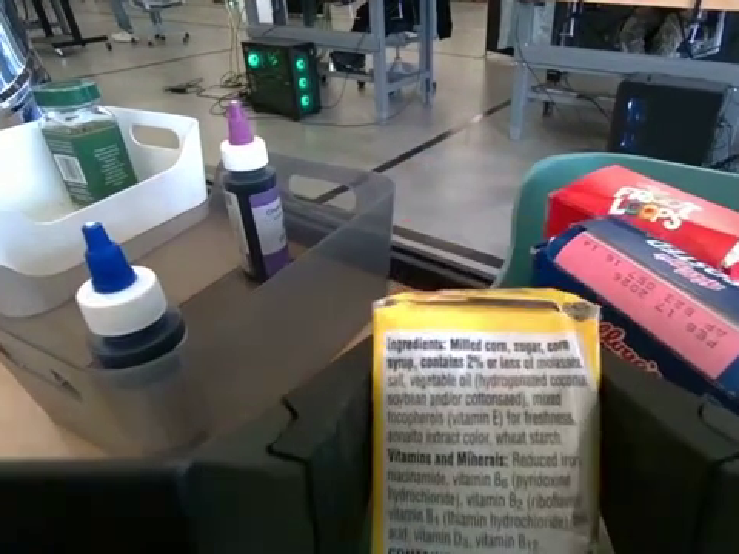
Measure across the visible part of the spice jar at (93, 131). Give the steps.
Real span: about 5.5 cm
Edge pixels: (51, 150), (116, 122)
Span in pixels = sqrt((116 - 51)^2 + (150 - 122)^2) = 71 px
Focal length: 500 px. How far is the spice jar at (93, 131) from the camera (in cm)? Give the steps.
Depth = focal length * real span / span in pixels = 500 * 5.5 / 71 = 38.7 cm
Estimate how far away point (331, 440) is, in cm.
6.8
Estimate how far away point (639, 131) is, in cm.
252.4
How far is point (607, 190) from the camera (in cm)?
18.8
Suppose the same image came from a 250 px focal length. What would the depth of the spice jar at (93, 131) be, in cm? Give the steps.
Depth = focal length * real span / span in pixels = 250 * 5.5 / 71 = 19.4 cm
